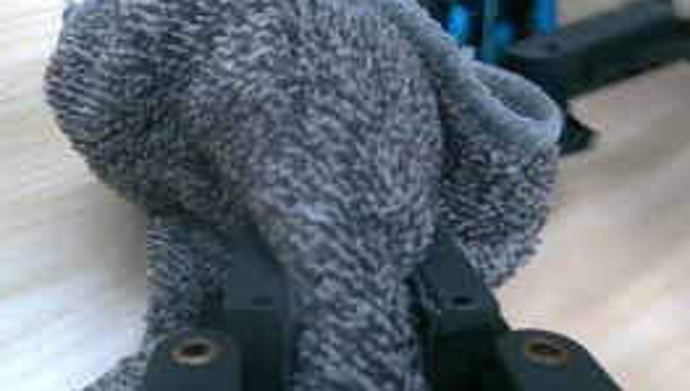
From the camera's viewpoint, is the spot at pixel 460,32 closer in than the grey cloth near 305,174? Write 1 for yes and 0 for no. 0
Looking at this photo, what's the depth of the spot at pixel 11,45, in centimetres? The depth is 16.5 centimetres.
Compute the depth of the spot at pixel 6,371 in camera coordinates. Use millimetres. Approximately 123 millimetres.
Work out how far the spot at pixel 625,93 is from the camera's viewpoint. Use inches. That's 9.3 inches.
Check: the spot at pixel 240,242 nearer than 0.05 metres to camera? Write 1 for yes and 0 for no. 0
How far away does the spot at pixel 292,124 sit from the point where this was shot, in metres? Close to 0.081 metres.
